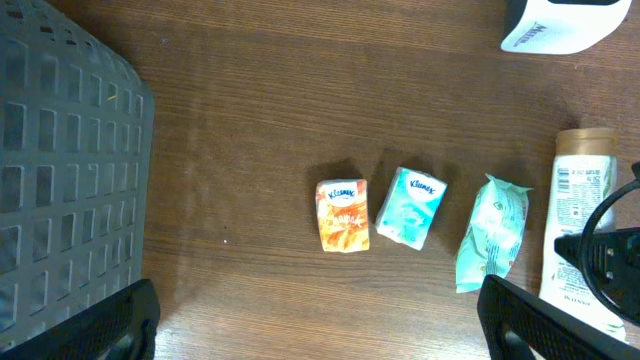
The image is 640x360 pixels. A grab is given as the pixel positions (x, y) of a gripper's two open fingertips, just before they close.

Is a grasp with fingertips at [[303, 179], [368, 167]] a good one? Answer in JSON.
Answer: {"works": false, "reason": "slips"}

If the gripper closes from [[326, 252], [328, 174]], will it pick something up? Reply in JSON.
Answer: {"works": true}

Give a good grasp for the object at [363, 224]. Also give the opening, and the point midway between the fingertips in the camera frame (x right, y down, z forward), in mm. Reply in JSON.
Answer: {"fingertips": [[337, 253], [343, 174]], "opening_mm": 90, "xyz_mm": [21, 38, 366]}

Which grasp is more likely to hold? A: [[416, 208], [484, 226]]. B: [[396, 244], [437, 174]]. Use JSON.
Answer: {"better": "B", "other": "finger_hits_object"}

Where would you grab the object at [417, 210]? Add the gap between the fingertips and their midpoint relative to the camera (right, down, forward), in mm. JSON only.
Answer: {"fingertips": [[376, 192], [436, 217]], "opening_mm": 73, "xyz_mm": [94, 27, 362]}

